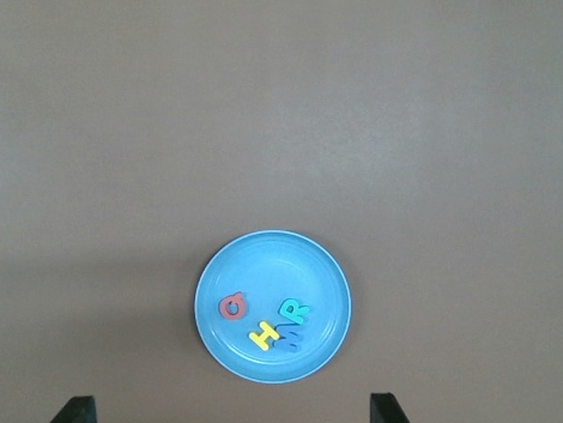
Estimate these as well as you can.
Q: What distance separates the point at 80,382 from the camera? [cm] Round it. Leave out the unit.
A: 60
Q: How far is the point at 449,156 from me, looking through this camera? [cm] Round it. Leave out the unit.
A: 60
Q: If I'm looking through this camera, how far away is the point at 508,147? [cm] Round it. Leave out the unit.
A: 60
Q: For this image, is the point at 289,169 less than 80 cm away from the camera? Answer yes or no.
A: yes
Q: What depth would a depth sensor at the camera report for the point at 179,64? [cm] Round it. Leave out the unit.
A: 59
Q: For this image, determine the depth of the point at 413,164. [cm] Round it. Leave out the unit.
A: 60
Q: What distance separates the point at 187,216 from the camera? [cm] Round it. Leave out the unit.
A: 60
